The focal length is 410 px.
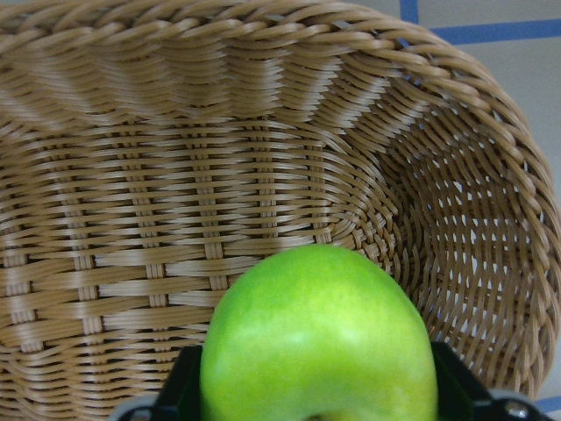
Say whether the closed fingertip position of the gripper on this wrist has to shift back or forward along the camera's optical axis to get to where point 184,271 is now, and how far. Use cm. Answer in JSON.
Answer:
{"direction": "forward", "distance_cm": 5.3}

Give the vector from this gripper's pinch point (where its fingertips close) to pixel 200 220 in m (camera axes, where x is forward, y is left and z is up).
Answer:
(0.050, 0.054, 0.052)

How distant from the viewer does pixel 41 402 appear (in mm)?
212

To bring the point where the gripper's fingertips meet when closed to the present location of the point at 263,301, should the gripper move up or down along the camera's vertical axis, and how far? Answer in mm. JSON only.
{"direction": "up", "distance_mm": 29}

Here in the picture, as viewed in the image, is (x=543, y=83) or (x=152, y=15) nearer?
(x=152, y=15)

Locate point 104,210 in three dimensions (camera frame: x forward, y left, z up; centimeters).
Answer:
(20.4, 8.9, 0.0)

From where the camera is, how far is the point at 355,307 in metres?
0.126

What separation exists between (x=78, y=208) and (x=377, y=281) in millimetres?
149

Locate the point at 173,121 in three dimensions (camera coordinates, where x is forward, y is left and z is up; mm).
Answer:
(202, 54, 44)

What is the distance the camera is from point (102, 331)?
210mm

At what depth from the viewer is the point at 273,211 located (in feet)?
0.708

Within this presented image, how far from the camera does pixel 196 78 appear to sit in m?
0.176

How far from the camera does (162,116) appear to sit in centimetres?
19.9

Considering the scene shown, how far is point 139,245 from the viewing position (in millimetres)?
210

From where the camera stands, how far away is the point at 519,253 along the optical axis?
0.185m

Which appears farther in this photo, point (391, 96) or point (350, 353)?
point (391, 96)

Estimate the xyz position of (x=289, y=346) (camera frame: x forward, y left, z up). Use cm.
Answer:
(12.1, -0.2, -4.1)

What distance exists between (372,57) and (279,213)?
0.092m

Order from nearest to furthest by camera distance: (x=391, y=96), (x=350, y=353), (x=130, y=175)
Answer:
(x=350, y=353) < (x=391, y=96) < (x=130, y=175)

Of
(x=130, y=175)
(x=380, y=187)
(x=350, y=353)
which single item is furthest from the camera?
(x=380, y=187)

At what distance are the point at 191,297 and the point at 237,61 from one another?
0.121 meters

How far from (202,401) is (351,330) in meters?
0.052

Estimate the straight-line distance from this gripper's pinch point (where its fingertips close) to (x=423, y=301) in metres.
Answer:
0.100

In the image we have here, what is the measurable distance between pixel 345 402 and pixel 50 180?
170mm

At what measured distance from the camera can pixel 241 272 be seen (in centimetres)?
21.6

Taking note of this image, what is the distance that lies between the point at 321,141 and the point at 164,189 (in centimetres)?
8.6

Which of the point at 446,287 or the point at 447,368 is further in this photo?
the point at 446,287
